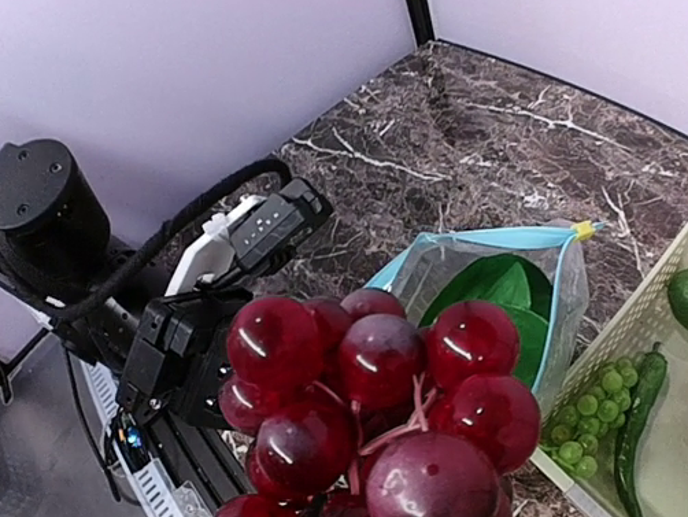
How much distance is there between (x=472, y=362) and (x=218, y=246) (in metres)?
0.173

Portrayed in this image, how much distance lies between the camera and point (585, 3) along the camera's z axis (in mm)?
554

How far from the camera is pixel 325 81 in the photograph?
2.648 feet

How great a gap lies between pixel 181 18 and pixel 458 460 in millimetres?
688

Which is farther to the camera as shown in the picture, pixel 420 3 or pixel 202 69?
pixel 420 3

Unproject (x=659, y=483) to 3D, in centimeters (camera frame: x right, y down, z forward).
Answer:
(27.9, 19.8, 31.6)

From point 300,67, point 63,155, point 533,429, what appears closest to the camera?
point 533,429

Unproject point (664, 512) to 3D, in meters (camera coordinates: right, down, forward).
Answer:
(0.277, 0.220, 0.300)

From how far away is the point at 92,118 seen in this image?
0.576 meters

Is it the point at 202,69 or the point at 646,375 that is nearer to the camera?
the point at 646,375

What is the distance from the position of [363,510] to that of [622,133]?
0.660m

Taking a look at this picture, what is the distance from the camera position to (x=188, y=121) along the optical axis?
677 mm

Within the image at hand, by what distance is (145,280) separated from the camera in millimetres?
252

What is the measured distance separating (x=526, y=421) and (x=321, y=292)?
1.571ft

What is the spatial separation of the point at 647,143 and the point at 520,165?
194 mm

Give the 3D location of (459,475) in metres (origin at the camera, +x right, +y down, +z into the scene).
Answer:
(0.018, 0.033, 0.066)

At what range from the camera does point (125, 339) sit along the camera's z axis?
241 mm

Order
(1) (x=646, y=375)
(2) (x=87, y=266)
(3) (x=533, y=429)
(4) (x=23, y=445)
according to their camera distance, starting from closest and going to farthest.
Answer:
(3) (x=533, y=429)
(2) (x=87, y=266)
(1) (x=646, y=375)
(4) (x=23, y=445)

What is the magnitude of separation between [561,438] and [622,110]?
51.1 cm

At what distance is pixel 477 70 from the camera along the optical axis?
28.98 inches

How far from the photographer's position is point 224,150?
744 millimetres

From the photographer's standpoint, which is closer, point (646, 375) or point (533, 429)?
point (533, 429)

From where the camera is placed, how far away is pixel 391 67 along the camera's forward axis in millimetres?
813
